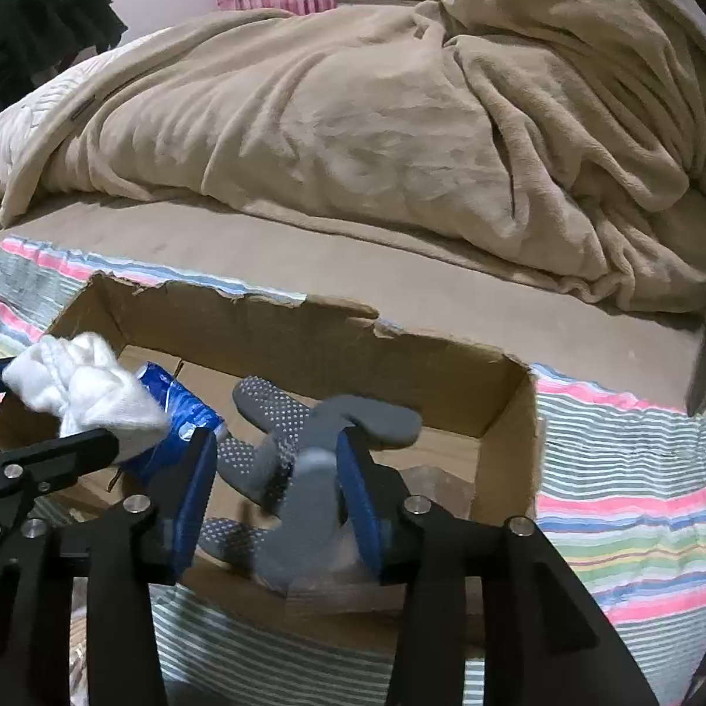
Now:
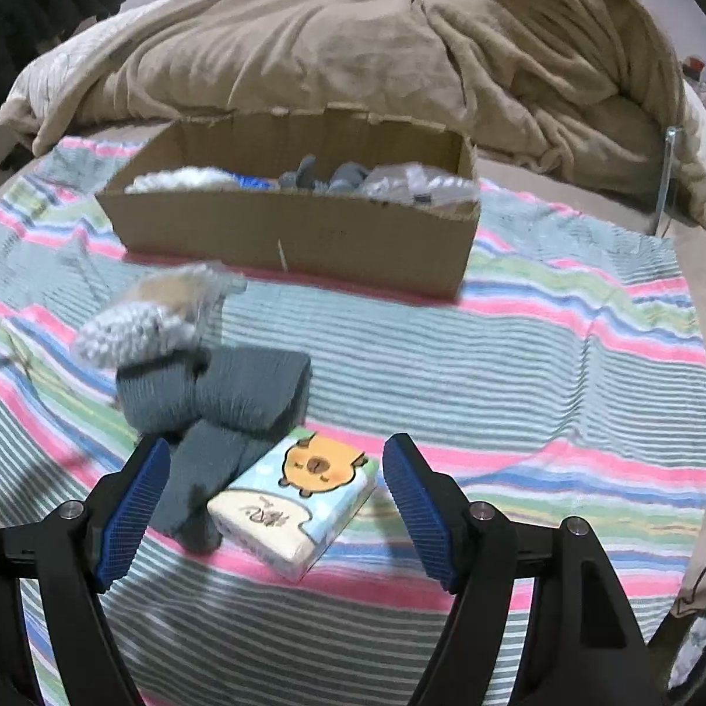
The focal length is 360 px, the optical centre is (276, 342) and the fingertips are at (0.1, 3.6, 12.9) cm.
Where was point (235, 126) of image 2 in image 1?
[171, 298]
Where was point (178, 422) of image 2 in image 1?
out of view
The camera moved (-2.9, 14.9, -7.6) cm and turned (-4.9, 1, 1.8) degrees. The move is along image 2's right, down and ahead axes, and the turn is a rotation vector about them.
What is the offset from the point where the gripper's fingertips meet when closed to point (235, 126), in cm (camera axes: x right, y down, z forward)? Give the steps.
Match in image 1: (171, 298)
Lens distortion: too large to triangulate
Estimated depth ~ 27.2 cm
Right of the camera ~ -3.5 cm
Down from the camera ~ -18.8 cm
From the fingertips = (right, down, depth) - fingertips = (-3.5, -18.8, 27.2) - (0.1, 3.6, 12.9) = (-3.6, -22.4, 14.3) cm
Between the fingers? no
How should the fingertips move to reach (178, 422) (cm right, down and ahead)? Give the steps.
Match in image 1: out of view, so can't triangulate
Estimated depth ~ 16.7 cm
Right of the camera ~ -4.7 cm
Down from the camera ~ 3.9 cm
From the fingertips = (right, down, depth) - fingertips = (-4.7, 3.9, 16.7) - (0.1, 3.6, 12.9) = (-4.8, 0.3, 3.8) cm
Between the fingers? no
